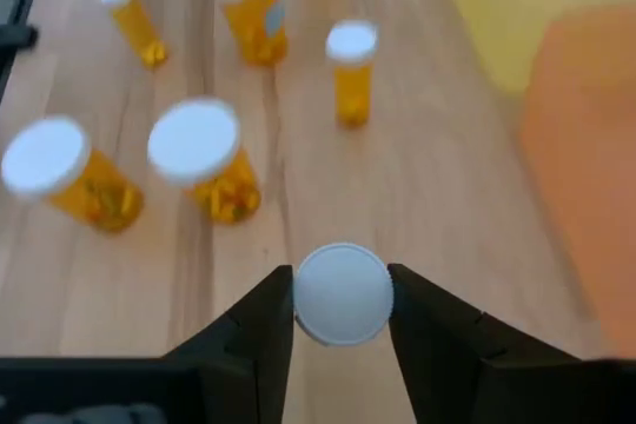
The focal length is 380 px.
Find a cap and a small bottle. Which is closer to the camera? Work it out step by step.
Cap: pixel (342, 278), depth ≈ 9.9 cm
Small bottle: pixel (196, 152), depth ≈ 18.2 cm
Comparison: 9.9 < 18.2
Closer: cap
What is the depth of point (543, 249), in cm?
20.4
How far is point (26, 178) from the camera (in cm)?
19.0
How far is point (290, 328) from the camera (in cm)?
9.2
